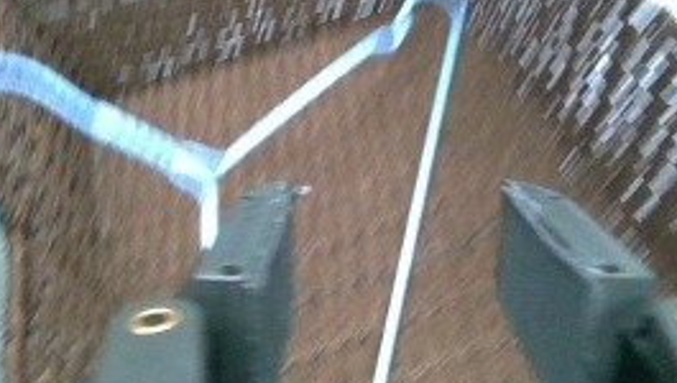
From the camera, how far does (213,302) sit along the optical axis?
0.075 meters

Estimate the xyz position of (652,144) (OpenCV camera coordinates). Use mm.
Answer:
(136, -20, 238)

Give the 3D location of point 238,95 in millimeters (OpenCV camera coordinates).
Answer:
(-63, -61, 353)

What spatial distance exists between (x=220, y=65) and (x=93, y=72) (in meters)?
0.080

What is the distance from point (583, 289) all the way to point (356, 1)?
1.064ft

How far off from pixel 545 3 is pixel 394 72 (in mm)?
98

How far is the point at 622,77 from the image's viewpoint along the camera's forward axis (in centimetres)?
24.3

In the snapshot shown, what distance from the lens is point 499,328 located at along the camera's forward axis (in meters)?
0.252

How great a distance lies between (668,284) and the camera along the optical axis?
248mm

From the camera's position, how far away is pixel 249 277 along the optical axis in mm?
76

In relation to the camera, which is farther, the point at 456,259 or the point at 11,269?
the point at 456,259

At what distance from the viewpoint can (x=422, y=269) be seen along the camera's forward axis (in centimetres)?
27.3

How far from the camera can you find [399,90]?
336 mm

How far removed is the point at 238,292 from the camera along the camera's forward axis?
0.245 ft

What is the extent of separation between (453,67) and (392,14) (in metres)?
0.064

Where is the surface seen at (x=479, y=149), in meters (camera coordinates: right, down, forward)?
(0.077, -0.023, 0.305)

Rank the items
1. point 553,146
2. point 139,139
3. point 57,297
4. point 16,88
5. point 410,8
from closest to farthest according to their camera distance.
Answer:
1. point 57,297
2. point 16,88
3. point 553,146
4. point 139,139
5. point 410,8

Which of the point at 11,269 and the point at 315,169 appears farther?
the point at 315,169

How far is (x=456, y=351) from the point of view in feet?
0.817

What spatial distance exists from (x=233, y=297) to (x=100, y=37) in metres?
0.311

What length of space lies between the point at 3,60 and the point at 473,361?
26.3cm

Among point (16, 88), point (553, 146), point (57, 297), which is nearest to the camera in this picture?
point (57, 297)

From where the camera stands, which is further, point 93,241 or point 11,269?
point 93,241
